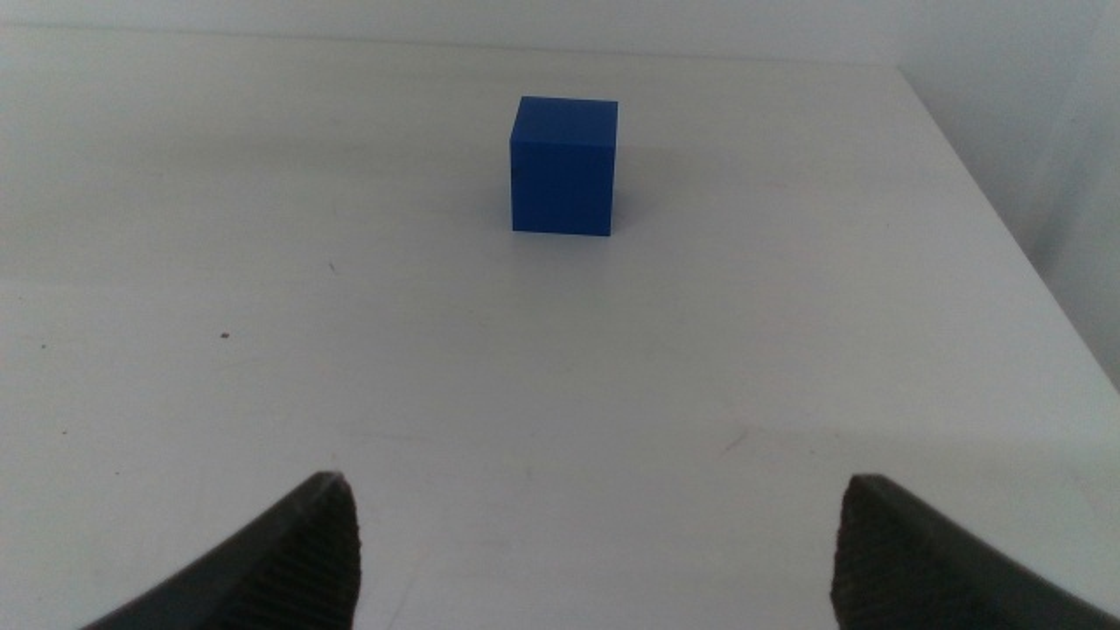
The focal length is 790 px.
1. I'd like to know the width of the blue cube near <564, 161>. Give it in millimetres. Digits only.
50
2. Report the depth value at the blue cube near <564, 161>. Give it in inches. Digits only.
15
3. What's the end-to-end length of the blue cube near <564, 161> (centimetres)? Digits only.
7
